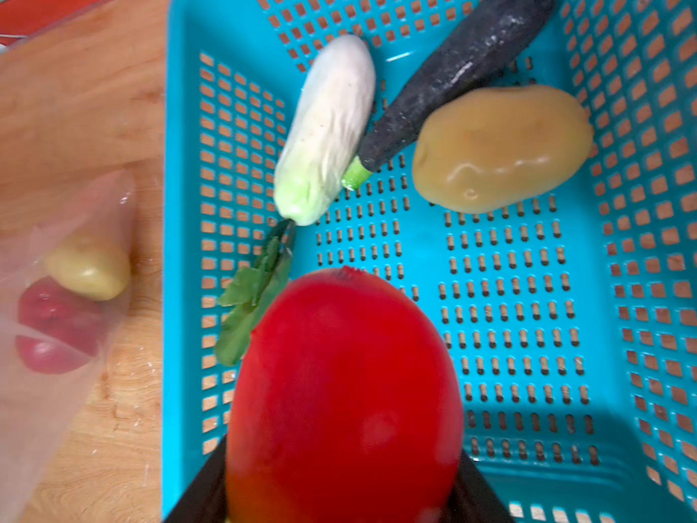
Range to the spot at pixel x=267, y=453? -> From the look of it, the spot at pixel x=267, y=453 is 2.5 inches from the camera.
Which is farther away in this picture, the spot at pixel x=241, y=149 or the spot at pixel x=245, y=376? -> In this photo, of the spot at pixel x=241, y=149 and the spot at pixel x=245, y=376, the more distant one is the spot at pixel x=241, y=149.
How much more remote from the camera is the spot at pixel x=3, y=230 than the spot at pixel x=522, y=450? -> Measured from the camera, the spot at pixel x=3, y=230 sits behind the spot at pixel x=522, y=450 by 8.9 inches.
